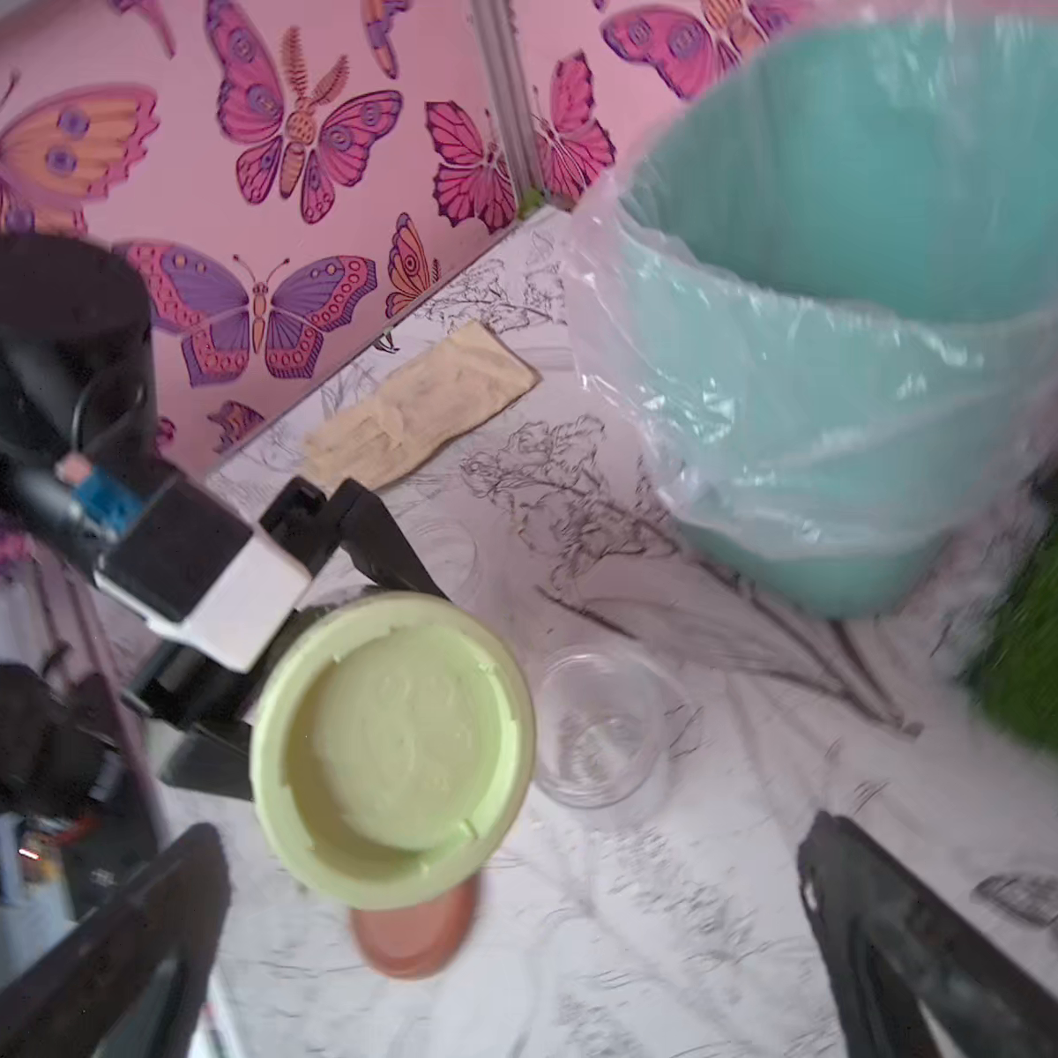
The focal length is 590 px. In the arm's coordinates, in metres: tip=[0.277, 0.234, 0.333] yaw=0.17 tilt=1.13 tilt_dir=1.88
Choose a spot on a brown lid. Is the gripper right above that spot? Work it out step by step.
Brown lid: at (409, 942)
Where the gripper would land: (673, 962)
Offset right in the picture ~ -0.157 m
Offset up in the picture ~ 0.010 m
Picture right, in the arm's axes = (cos(yaw), sin(yaw)) = (cos(0.17), sin(0.17)) = (0.986, 0.169)
Picture up, in the arm's axes = (-sin(yaw), cos(yaw)) = (-0.169, 0.986)
Move = offset right * picture right + offset up * picture up = -0.157 * (0.986, 0.169) + 0.010 * (-0.169, 0.986) = (-0.156, -0.017) m
Goal = tip + move = (0.277, 0.234) + (-0.156, -0.017) = (0.121, 0.217) m
Distance to move = sqrt((-0.156)**2 + (-0.017)**2) = 0.157 m
Lined up (within 0.02 m)? 0.157 >= 0.02, so no
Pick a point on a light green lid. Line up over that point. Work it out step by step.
Light green lid: at (398, 721)
Where the gripper would land: (673, 962)
Offset right in the picture ~ -0.055 m
Offset up in the picture ~ 0.045 m
Picture right, in the arm's axes = (cos(yaw), sin(yaw)) = (cos(0.17), sin(0.17)) = (0.986, 0.169)
Picture up, in the arm's axes = (-sin(yaw), cos(yaw)) = (-0.169, 0.986)
Move = offset right * picture right + offset up * picture up = -0.055 * (0.986, 0.169) + 0.045 * (-0.169, 0.986) = (-0.062, 0.035) m
Goal = tip + move = (0.277, 0.234) + (-0.062, 0.035) = (0.215, 0.269) m
Distance to move = sqrt((-0.062)**2 + 0.035**2) = 0.071 m
Lined up already (within 0.02 m)? 0.071 >= 0.02, so no
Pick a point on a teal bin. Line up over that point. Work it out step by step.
Teal bin: at (868, 270)
Where the gripper would land: (673, 962)
Offset right in the picture ~ 0.195 m
Offset up in the picture ~ 0.359 m
Picture right, in the arm's axes = (cos(yaw), sin(yaw)) = (cos(0.17), sin(0.17)) = (0.986, 0.169)
Picture up, in the arm's axes = (-sin(yaw), cos(yaw)) = (-0.169, 0.986)
Move = offset right * picture right + offset up * picture up = 0.195 * (0.986, 0.169) + 0.359 * (-0.169, 0.986) = (0.132, 0.387) m
Goal = tip + move = (0.277, 0.234) + (0.132, 0.387) = (0.409, 0.621) m
Distance to move = sqrt(0.132**2 + 0.387**2) = 0.409 m
Lined up already (within 0.02 m)? 0.409 >= 0.02, so no
